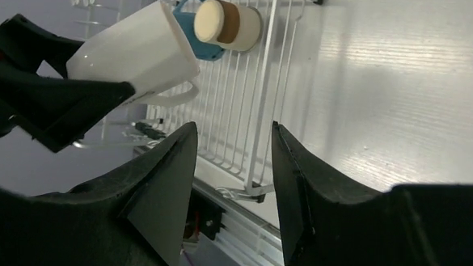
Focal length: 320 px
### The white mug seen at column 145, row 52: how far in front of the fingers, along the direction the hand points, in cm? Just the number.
12.7

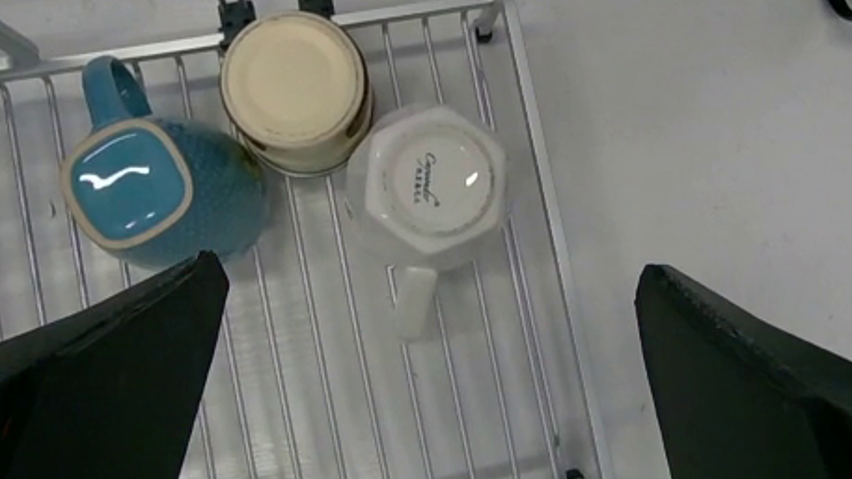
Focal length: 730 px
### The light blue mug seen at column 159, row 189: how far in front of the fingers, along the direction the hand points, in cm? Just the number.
10.9

